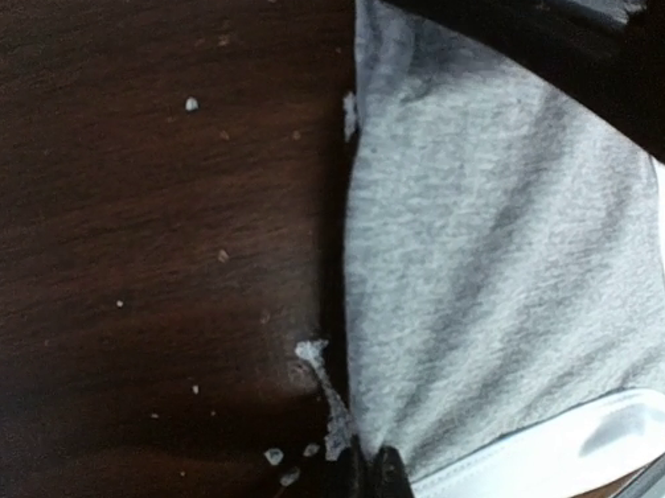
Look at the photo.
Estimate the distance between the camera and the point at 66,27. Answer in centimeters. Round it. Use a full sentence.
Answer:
From the viewpoint of this photo, the point at 66,27 is 8 centimeters away.
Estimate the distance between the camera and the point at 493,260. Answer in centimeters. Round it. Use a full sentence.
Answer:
From the viewpoint of this photo, the point at 493,260 is 11 centimeters away.
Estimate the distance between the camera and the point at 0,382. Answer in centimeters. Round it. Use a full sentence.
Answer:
From the viewpoint of this photo, the point at 0,382 is 8 centimeters away.
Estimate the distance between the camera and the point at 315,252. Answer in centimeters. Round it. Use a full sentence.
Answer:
From the viewpoint of this photo, the point at 315,252 is 10 centimeters away.
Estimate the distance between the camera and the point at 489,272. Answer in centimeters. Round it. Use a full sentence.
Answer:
From the viewpoint of this photo, the point at 489,272 is 11 centimeters away.
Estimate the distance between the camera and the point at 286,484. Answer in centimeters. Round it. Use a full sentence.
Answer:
From the viewpoint of this photo, the point at 286,484 is 10 centimeters away.
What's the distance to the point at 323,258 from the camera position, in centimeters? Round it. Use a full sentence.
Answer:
From where the picture was taken, the point at 323,258 is about 10 centimeters away.
